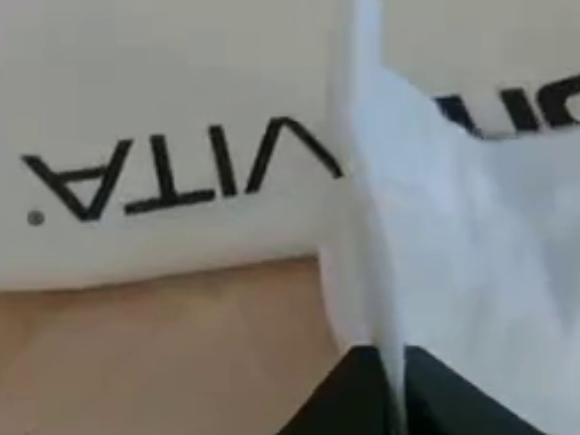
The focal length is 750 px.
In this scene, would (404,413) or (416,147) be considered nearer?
(404,413)

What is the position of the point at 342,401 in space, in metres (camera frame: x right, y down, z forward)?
(0.006, 0.021, 0.083)

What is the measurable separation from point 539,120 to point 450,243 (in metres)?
0.055

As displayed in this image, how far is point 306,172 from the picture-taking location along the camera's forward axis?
0.598ft

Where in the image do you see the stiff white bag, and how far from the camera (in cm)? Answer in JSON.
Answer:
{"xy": [60, 76], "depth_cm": 18.6}

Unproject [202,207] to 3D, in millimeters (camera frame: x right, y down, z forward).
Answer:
(-20, -2, 177)

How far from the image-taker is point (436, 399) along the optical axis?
8.3cm

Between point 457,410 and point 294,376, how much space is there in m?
0.093

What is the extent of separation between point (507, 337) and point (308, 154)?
0.215 feet

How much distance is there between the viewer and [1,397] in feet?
0.541

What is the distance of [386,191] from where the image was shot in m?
0.156

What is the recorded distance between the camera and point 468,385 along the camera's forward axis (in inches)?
3.48

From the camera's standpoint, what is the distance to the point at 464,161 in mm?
172

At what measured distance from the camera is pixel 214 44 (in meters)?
0.194

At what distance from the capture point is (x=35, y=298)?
175mm

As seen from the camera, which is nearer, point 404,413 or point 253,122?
point 404,413

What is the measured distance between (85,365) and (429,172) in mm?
89
